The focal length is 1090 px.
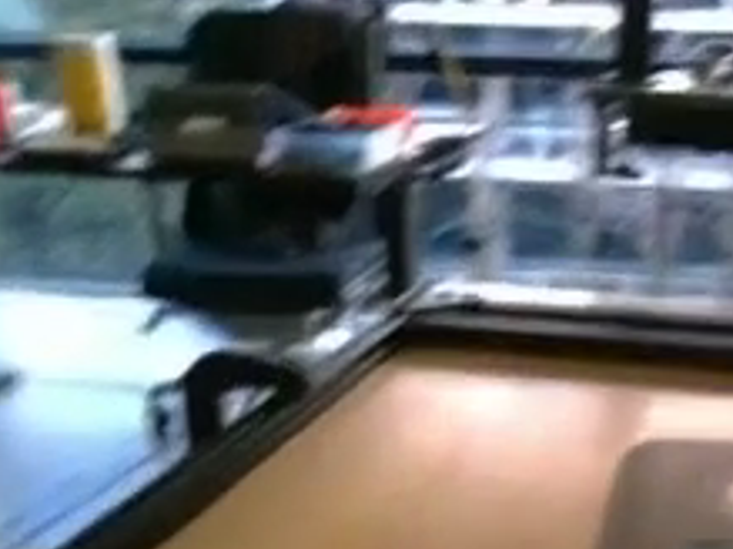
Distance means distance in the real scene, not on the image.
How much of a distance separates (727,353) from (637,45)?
0.63 meters

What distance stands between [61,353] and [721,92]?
3.09 meters

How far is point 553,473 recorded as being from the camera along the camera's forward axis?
588 millimetres

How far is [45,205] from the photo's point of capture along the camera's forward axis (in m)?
3.99

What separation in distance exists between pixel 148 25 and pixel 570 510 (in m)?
3.53

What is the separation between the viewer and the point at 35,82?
407.5 centimetres

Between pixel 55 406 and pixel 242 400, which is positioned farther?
pixel 55 406

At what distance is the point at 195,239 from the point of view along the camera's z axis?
9.896ft

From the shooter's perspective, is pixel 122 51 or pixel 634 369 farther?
pixel 122 51

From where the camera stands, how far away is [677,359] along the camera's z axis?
753 millimetres

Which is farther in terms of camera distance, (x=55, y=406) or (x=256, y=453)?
(x=55, y=406)

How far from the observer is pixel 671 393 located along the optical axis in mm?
700

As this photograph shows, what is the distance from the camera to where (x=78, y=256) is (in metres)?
3.99

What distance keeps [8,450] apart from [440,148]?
146.0cm

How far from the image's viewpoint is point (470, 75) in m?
3.50

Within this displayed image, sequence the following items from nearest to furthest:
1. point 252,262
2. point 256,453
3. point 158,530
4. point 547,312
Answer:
1. point 158,530
2. point 256,453
3. point 547,312
4. point 252,262

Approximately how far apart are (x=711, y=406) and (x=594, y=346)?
12.3 cm

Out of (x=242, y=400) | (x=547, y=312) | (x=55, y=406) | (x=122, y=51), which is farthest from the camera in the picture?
(x=122, y=51)

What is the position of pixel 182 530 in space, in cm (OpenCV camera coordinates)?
(-8.7, 12.6, 55.7)

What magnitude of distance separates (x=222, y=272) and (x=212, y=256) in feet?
0.32

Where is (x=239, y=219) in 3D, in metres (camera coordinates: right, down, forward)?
(-0.304, -0.133, 2.971)

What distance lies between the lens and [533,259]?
137.95 inches

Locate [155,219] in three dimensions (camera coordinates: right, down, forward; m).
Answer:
(-0.543, -0.138, 3.196)
